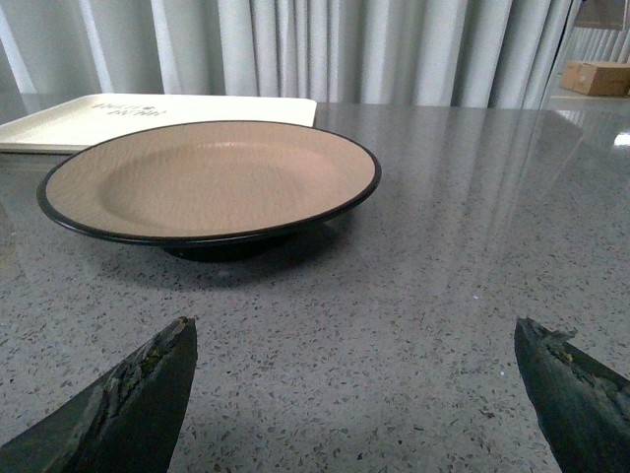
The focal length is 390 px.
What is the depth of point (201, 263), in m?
0.252
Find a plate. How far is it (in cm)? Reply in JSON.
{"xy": [213, 178], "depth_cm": 32.0}
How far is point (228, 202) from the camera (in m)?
0.294
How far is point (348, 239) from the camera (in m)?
0.283
